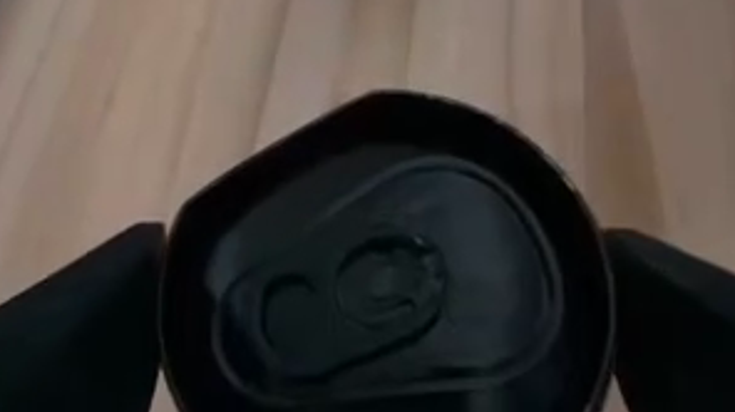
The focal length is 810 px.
<question>Work out whether pixel [33, 356] or the dark-topped can seen at [386, 309] is the more distant one. Reply in plain English.</question>
<answer>Checking pixel [33, 356] against the dark-topped can seen at [386, 309], the farther from the camera turns out to be the dark-topped can seen at [386, 309].</answer>
<question>Work out how far pixel [728, 294] is from the camera's viewpoint. Reply in plain English.</question>
<answer>The z-distance from the camera to pixel [728, 294] is 8.7cm.</answer>
<question>Distance of pixel [520, 110] from the lens? Reply in plain English.</question>
<answer>Looking through the camera, pixel [520, 110] is about 29.0cm away.</answer>
<question>the depth at pixel [482, 18]? Reply in plain English.</question>
<answer>Pixel [482, 18] has a depth from the camera of 31.0cm.</answer>
